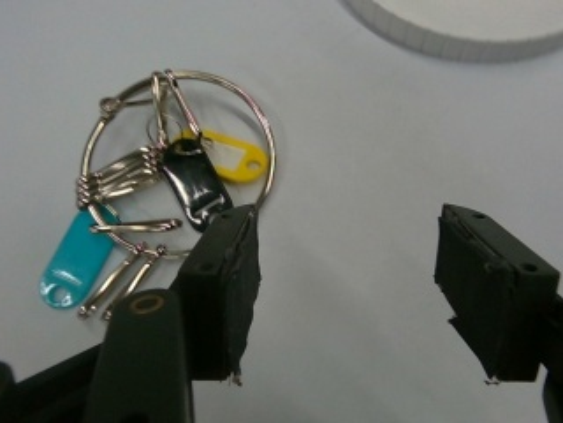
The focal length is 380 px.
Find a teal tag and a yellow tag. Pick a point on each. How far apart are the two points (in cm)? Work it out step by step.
Teal tag: at (80, 258), depth: about 16.8 cm
Yellow tag: at (238, 157), depth: about 18.5 cm
Difference in the image plane: about 8.1 cm
Depth difference = 18.5 - 16.8 = 1.7 cm
Straight-line distance = sqrt(difference in the image plane^2 + depth difference^2) = sqrt(8.1^2 + 1.7^2) = 8.3 cm
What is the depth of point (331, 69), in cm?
20.4
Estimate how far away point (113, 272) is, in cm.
16.9
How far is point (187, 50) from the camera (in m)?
0.209
